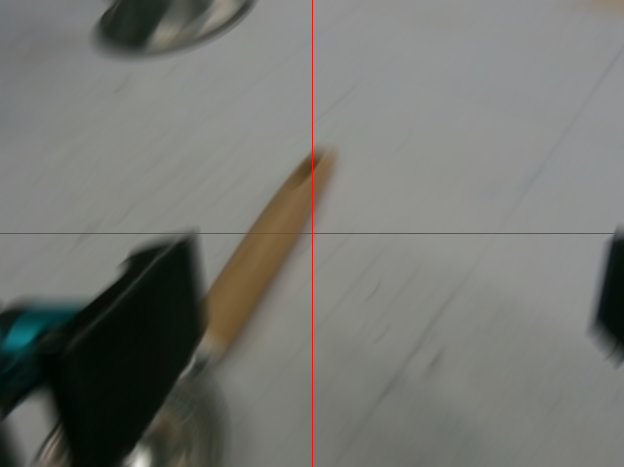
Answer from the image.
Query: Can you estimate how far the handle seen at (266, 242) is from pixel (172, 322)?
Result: 11 centimetres
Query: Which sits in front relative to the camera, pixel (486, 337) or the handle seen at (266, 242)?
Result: Pixel (486, 337)
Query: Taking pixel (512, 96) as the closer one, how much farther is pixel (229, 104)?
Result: 5 centimetres
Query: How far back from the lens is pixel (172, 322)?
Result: 8 centimetres
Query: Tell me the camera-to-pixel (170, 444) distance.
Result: 16 centimetres
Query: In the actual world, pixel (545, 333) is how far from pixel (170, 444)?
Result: 15 centimetres
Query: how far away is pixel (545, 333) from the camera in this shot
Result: 16 centimetres
